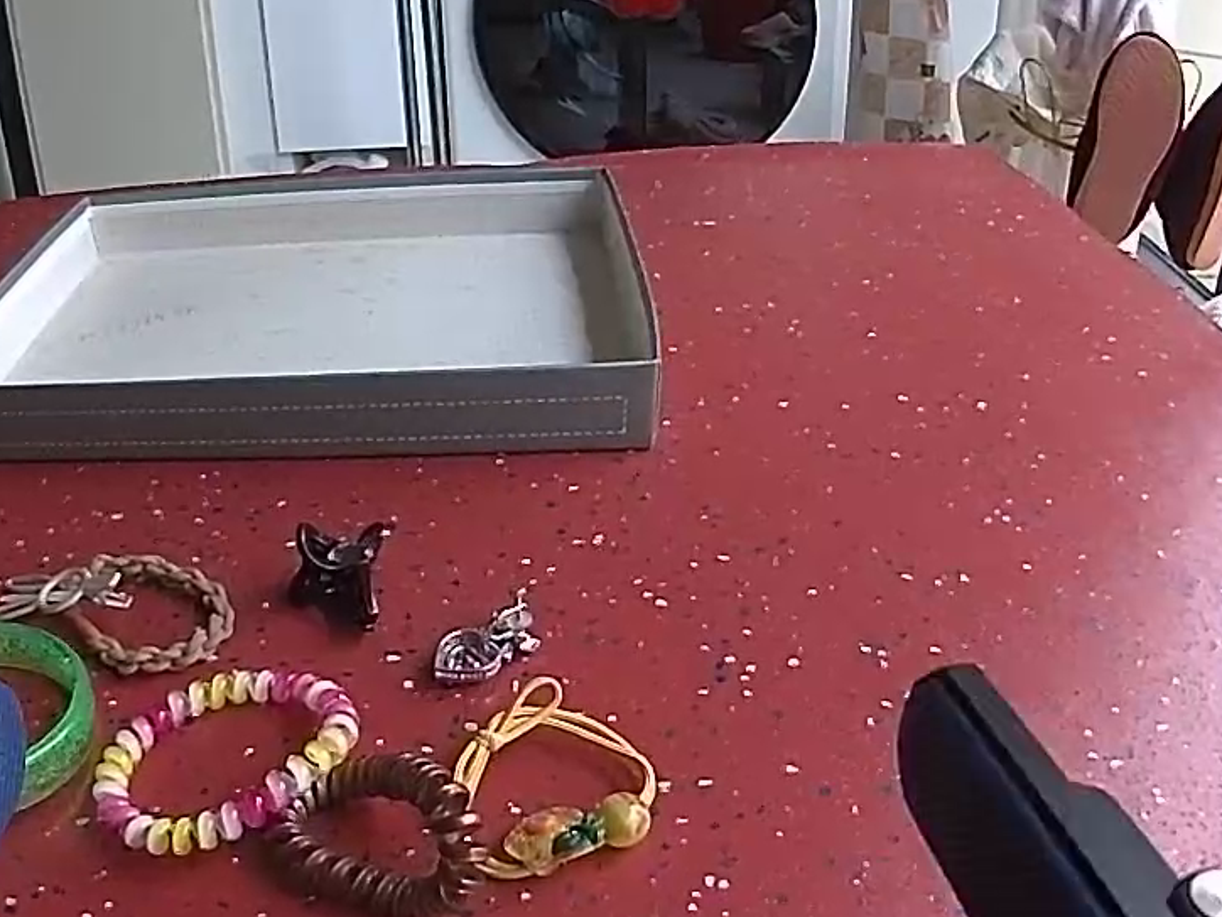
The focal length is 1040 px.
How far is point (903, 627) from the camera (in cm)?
28.5
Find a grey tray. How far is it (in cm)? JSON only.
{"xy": [358, 314], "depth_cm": 47.4}
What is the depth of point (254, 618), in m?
0.307
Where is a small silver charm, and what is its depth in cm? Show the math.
Pixel: (498, 642)
Endpoints: (433, 678), (531, 617)
Span in the image = √((531 - 433)² + (678 - 617)²) = 115 px
Real span ≈ 3.3 cm
Distance from the camera = focal length × real span / span in the image = 1040 × 3.3 / 115 = 29.8 cm
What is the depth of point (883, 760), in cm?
24.4
